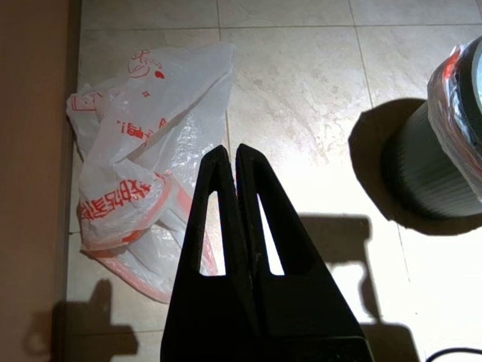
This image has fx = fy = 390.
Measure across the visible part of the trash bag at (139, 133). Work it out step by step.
Real span ~ 39.0 cm
Edges: (98, 260), (167, 48)
Apparent span = sqrt((167 - 98)**2 + (260 - 48)**2) = 223 px
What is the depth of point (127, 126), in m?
0.53
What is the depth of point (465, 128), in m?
0.50
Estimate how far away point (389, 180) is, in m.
0.80
